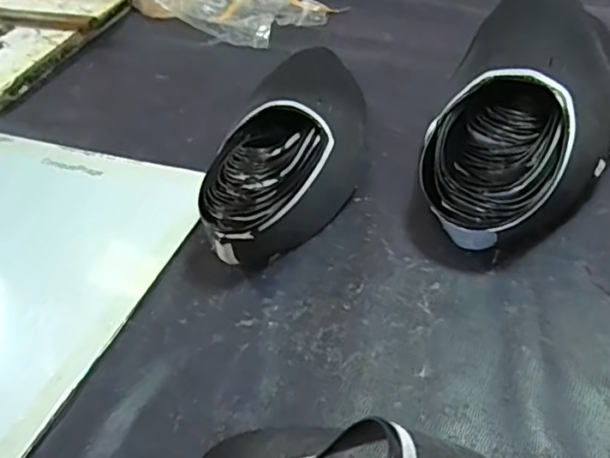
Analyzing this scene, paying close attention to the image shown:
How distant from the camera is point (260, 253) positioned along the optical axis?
1.703ft

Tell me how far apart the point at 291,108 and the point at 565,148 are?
0.262 m

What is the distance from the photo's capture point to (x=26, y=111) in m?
0.764

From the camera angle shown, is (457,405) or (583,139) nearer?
(457,405)

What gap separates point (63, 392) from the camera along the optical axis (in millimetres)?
450

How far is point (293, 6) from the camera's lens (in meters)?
0.866

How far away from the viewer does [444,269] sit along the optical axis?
0.481 metres

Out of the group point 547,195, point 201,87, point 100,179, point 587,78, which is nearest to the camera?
point 547,195

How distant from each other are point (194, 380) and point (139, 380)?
43 millimetres

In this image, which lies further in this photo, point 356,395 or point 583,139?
point 583,139

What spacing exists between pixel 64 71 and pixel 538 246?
2.149ft

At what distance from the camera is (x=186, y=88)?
746 mm

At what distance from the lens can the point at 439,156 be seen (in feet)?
1.615

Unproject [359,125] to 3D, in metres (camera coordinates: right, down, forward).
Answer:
(0.056, -0.105, 0.582)

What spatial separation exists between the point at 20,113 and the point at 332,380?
0.574 metres

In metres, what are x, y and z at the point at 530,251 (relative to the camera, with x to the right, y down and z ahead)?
(0.193, 0.019, 0.481)

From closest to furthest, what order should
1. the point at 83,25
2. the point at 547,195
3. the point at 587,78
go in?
1. the point at 547,195
2. the point at 587,78
3. the point at 83,25

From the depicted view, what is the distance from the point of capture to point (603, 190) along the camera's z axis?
20.84 inches

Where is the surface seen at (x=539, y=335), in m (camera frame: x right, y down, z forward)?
(0.176, 0.080, 0.423)

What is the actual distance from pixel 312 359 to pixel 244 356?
53 millimetres

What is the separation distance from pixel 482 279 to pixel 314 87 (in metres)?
0.261

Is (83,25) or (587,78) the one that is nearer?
(587,78)

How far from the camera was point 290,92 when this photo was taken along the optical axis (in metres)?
0.587
